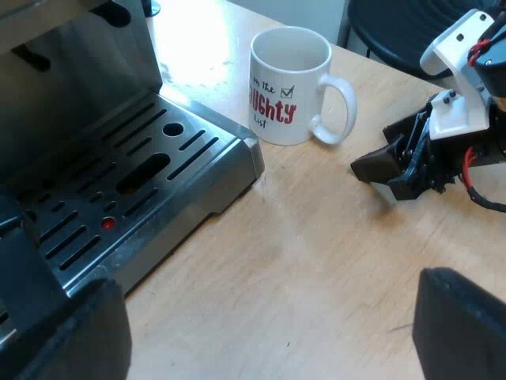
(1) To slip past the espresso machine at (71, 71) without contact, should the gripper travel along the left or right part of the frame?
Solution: right
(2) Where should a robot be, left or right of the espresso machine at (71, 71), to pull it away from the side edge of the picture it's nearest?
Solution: right
